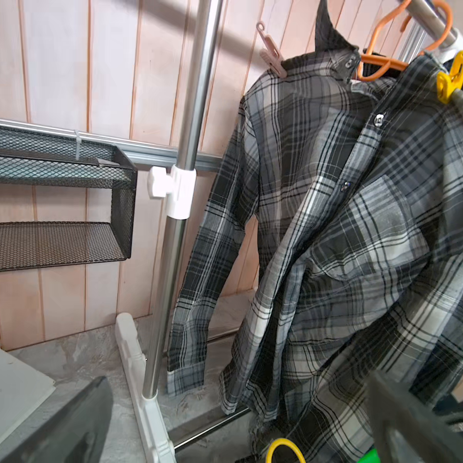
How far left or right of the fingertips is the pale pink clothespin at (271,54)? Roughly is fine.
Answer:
2 inches right
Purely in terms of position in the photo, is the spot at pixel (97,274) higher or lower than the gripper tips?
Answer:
higher
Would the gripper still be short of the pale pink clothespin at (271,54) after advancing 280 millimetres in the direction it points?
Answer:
yes
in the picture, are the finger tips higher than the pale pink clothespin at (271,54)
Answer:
no
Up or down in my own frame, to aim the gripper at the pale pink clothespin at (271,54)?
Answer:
up
